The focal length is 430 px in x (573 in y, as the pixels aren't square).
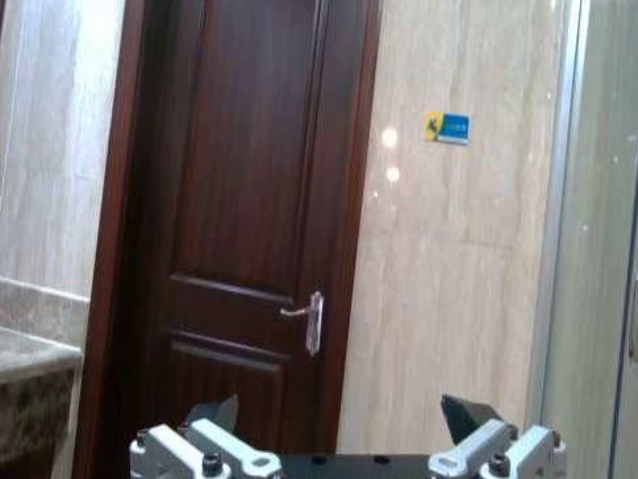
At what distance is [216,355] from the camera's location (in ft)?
4.44

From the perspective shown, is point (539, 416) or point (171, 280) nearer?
point (539, 416)

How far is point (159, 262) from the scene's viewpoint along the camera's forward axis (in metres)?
1.41

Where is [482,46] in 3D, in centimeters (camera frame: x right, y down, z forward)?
(46.8, -41.4, 124.1)

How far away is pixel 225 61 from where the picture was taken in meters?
1.45

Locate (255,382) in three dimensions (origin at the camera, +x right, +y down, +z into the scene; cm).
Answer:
(-20.0, 33.7, 132.7)

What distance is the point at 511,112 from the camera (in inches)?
47.88

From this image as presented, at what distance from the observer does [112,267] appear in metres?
1.31

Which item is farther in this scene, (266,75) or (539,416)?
(266,75)

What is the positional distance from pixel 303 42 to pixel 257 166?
33.9cm

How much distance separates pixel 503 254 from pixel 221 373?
2.904 feet

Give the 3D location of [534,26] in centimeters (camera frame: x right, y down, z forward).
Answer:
(61.1, -45.0, 122.4)

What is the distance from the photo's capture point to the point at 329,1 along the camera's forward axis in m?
1.42

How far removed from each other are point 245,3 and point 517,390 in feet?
4.06

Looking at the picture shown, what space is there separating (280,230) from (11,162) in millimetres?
912

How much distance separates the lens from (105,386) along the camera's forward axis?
1308 millimetres

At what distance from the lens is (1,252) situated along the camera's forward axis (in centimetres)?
137.9

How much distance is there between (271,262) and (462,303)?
1.919 ft

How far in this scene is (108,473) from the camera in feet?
4.40

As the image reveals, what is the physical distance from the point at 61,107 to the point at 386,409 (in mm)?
1259
